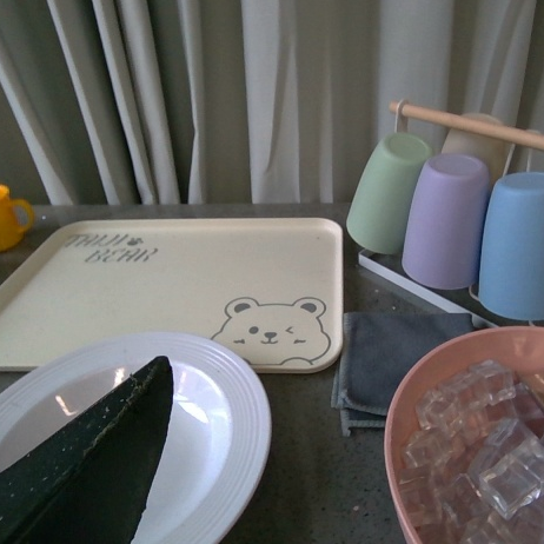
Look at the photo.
Operator: Which way and how far, horizontally and vertically, to line the fingers up with the plate at [217, 444]? I need it in cm. Use a full sentence.
Robot: To line the gripper up with the plate at [217, 444], it should move 8.8 cm left and 20.7 cm down.
Operator: how far is the plate at [217, 444] in front of gripper along the direction its pointing
I need it in cm. Use a full sentence.
Robot: The forward offset of the plate at [217, 444] from the gripper's fingertips along the gripper's pointing direction is 14.9 cm.
